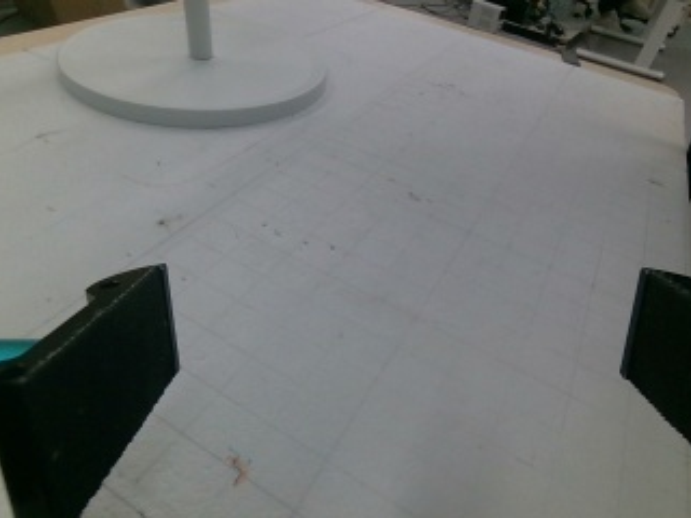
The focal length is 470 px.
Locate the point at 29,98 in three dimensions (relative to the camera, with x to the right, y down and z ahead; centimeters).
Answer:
(-21.7, -11.1, 32.3)

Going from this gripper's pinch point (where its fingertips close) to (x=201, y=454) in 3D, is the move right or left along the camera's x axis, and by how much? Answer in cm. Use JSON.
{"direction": "left", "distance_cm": 6.0}

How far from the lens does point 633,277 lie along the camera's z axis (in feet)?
0.849

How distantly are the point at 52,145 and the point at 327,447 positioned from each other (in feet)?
0.812

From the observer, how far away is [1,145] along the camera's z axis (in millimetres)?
277

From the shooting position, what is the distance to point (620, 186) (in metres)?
0.336

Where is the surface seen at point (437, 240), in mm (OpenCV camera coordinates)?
(51, -10, 262)

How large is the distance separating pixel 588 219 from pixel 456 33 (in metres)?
0.375

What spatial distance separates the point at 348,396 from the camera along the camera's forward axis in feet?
0.596

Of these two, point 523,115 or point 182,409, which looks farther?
point 523,115

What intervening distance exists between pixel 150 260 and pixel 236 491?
0.387 ft

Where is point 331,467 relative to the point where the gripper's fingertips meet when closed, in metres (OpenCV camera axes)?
(-0.016, 0.064, 0.047)

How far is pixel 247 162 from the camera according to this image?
29.6 centimetres

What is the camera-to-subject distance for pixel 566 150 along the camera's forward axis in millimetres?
369

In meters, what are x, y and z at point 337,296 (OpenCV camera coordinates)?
(-0.003, 0.018, 0.221)

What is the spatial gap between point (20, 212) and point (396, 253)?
192mm

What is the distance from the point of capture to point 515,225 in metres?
0.282

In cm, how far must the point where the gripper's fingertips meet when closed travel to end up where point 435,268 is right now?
13.5

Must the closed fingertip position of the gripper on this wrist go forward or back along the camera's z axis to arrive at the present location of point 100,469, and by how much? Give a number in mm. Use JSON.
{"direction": "back", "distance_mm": 42}

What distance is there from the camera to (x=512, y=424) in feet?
0.595

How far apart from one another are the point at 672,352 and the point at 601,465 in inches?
4.78

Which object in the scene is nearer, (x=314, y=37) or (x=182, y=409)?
(x=182, y=409)

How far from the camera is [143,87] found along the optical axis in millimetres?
333

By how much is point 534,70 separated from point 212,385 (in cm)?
48.9

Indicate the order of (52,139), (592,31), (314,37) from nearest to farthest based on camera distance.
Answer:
1. (52,139)
2. (314,37)
3. (592,31)

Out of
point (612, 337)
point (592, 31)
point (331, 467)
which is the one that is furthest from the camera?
point (592, 31)

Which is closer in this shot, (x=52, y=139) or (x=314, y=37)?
(x=52, y=139)
